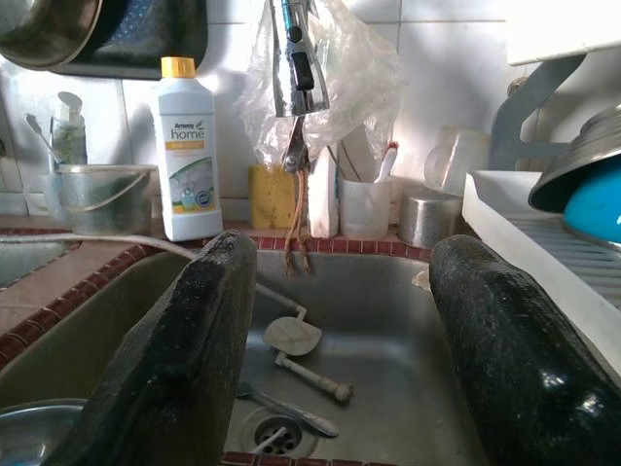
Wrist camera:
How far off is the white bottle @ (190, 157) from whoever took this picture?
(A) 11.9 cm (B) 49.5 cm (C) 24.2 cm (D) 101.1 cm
(B) 49.5 cm
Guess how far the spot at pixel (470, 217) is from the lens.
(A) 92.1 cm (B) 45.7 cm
(B) 45.7 cm
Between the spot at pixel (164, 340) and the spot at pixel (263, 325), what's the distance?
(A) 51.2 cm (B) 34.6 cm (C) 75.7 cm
(A) 51.2 cm
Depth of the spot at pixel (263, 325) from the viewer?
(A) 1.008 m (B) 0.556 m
(B) 0.556 m
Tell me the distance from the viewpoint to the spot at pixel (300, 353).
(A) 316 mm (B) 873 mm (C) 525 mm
(C) 525 mm
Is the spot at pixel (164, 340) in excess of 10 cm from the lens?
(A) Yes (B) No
(B) No
